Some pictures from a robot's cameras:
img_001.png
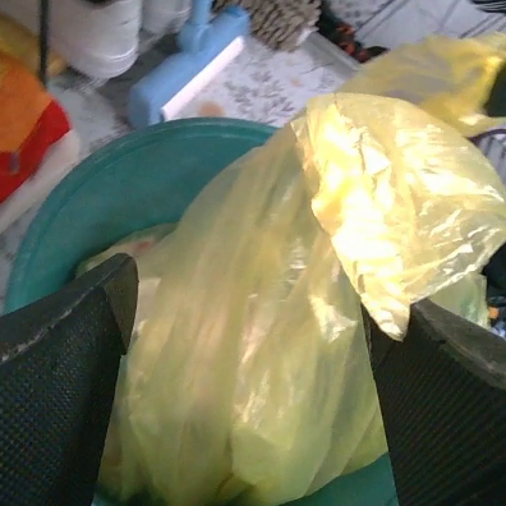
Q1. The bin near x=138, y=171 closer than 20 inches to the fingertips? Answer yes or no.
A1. yes

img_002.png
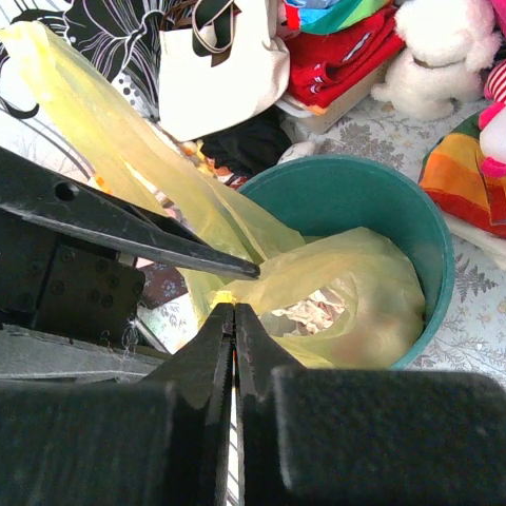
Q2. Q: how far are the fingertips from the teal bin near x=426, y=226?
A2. 11.9 inches

